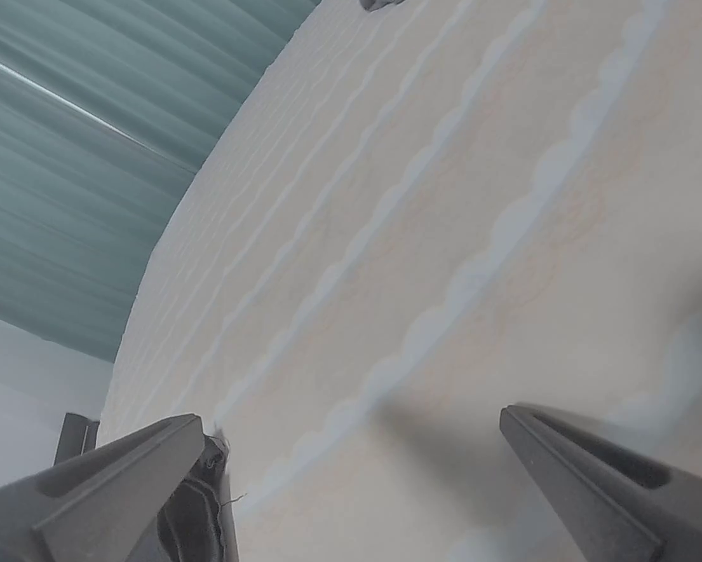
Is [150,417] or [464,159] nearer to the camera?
[464,159]

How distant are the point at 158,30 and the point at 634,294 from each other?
169.6 centimetres

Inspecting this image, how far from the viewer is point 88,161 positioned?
4.197ft

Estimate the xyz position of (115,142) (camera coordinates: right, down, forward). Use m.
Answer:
(-1.130, -0.644, 1.275)

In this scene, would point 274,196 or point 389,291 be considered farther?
point 274,196

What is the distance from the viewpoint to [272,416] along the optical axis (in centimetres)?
18.7

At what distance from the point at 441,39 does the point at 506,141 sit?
0.453ft

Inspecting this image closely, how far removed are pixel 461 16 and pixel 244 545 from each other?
1.252ft

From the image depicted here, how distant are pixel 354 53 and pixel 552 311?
36.9cm

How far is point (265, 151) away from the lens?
44.5 cm

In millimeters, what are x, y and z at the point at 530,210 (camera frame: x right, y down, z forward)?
(68, -26, 114)

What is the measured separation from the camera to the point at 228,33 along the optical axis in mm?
1148

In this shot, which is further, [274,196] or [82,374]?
[82,374]

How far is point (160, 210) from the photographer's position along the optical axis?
1566mm

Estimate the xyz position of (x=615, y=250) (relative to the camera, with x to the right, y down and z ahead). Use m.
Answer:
(0.082, -0.008, 0.086)

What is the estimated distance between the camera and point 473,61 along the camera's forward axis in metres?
0.17

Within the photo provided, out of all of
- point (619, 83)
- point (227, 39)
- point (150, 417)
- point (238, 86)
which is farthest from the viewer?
point (238, 86)

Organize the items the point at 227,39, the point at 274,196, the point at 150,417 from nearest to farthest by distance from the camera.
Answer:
the point at 274,196, the point at 150,417, the point at 227,39

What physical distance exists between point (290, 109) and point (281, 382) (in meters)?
0.41

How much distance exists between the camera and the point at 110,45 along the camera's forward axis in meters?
1.00

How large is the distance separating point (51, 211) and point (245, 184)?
5.664ft

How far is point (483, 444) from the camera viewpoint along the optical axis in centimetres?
9.7

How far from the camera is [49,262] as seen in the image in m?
1.51
